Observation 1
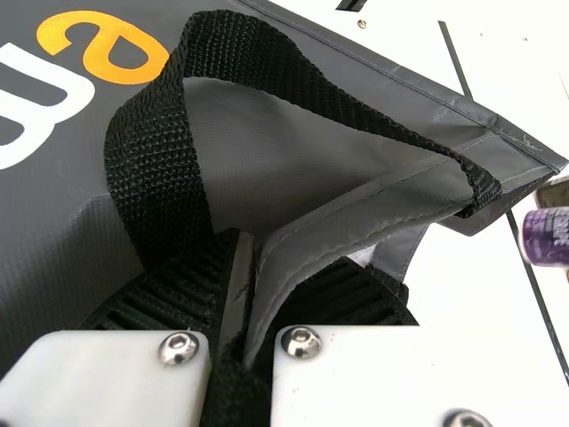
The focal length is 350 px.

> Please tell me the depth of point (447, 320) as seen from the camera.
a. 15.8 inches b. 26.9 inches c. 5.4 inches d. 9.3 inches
a
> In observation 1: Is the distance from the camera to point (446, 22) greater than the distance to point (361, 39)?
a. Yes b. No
a
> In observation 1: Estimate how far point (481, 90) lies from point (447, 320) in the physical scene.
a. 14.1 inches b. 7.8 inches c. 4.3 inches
a
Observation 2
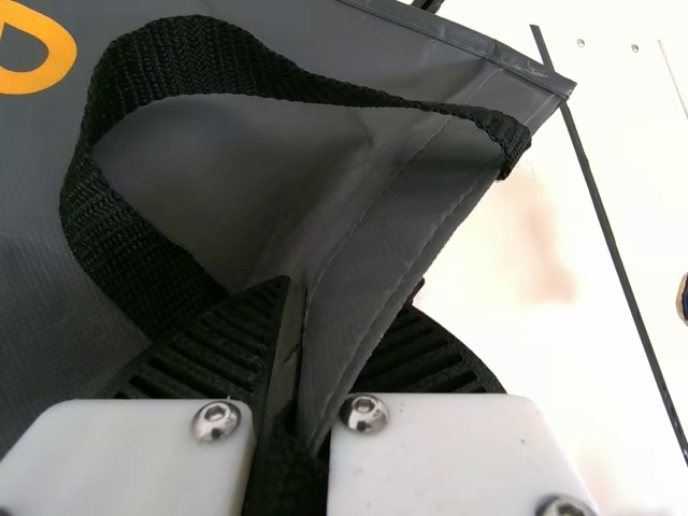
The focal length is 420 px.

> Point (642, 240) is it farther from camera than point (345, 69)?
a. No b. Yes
b
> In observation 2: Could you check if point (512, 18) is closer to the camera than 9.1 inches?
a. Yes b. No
b
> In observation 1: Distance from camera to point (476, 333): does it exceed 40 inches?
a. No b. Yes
a
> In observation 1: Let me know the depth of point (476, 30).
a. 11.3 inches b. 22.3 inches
b
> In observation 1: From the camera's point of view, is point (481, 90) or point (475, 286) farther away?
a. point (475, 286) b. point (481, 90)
b
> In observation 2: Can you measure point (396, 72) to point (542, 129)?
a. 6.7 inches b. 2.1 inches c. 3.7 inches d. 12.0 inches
d
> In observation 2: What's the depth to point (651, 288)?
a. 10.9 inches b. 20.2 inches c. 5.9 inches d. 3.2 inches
b
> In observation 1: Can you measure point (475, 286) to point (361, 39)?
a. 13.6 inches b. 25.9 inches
a
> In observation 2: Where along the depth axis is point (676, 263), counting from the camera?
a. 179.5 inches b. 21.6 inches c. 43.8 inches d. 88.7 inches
b
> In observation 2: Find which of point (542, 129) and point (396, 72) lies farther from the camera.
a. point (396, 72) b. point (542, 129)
b
